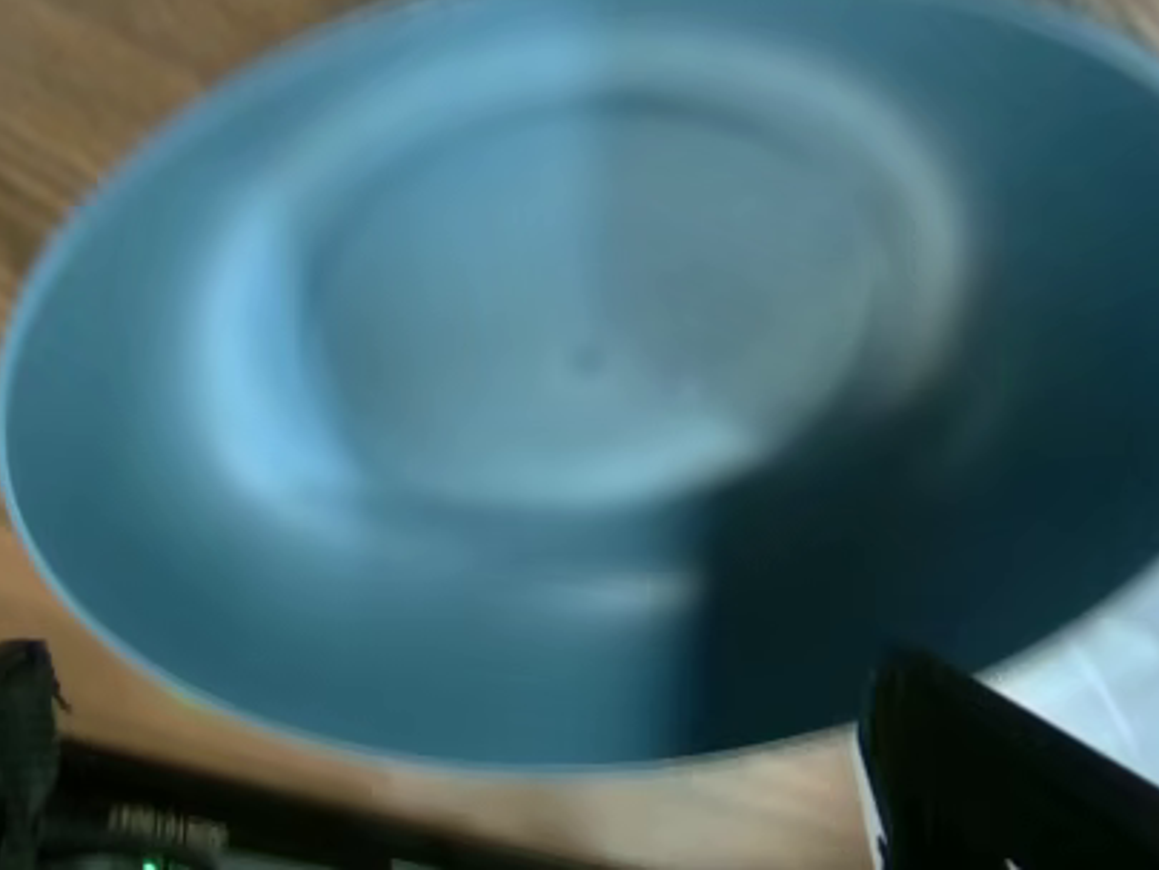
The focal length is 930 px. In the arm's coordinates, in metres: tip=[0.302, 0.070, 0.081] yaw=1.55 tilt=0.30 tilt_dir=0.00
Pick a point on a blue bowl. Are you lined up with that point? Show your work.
Blue bowl: at (665, 339)
Going straight down, the gripper lands at: (463, 187)
Error right in the image ~ 0.042 m
Error up in the image ~ -0.037 m
Image right, in the arm's axes = (cos(yaw), sin(yaw)) = (cos(1.55), sin(1.55)) = (0.021, 1.000)
Image up, in the arm's axes = (-sin(yaw), cos(yaw)) = (-1.000, 0.021)
Move = error right * image right + error up * image up = 0.042 * (0.021, 1.000) + (-0.037) * (-1.000, 0.021) = (0.038, 0.041) m
New position = tip + move = (0.302, 0.070) + (0.038, 0.041) = (0.340, 0.111) m
Distance to move = sqrt(0.038**2 + 0.041**2) = 0.056 m
Lined up (within 0.02 m)? 0.056 >= 0.02, so no
